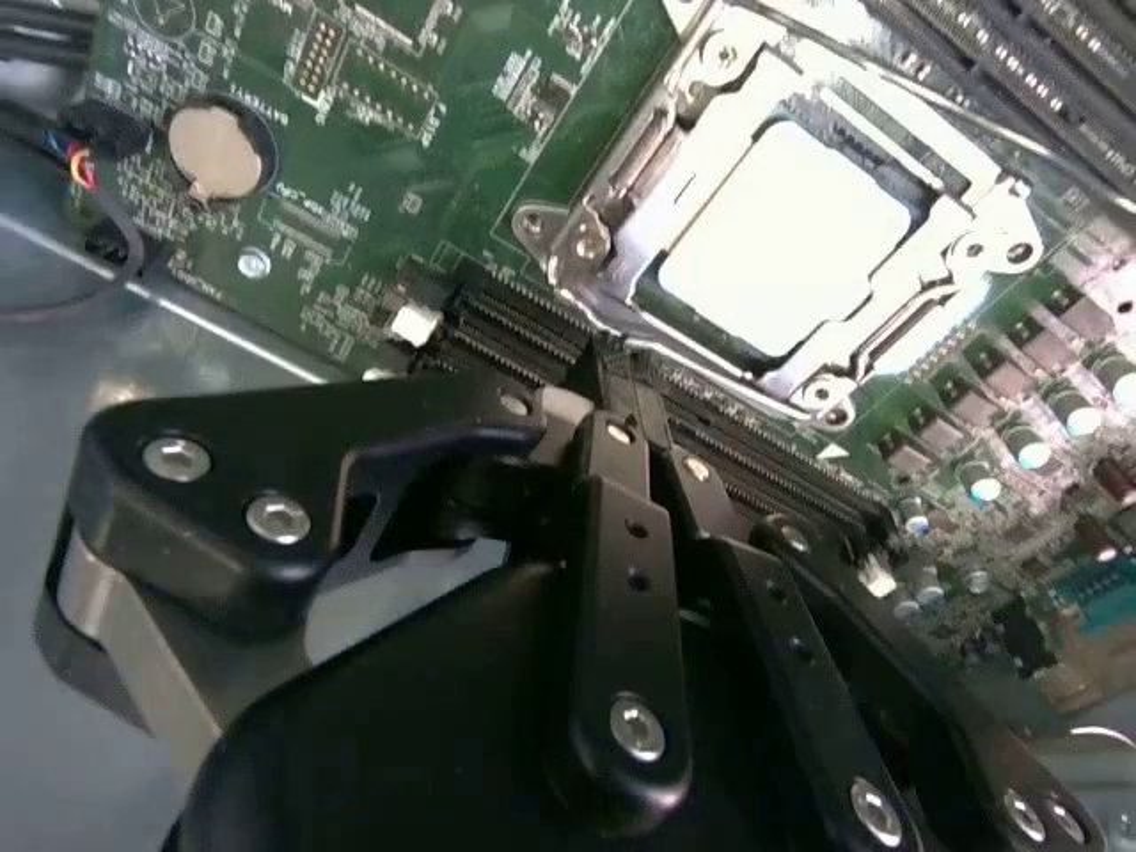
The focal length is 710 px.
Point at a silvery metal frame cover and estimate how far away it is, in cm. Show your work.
Pixel: (842, 276)
Opposite edges: (683, 364), (890, 82)
Size in pixels = √((890 - 683)² + (364 - 82)²) = 350 px
Physical size ≈ 7.4 cm
Distance = focal length · physical size / size in pixels = 710 · 7.4 / 350 = 15.0 cm
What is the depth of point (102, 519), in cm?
6.7
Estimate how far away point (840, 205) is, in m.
0.144
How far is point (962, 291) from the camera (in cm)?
16.2
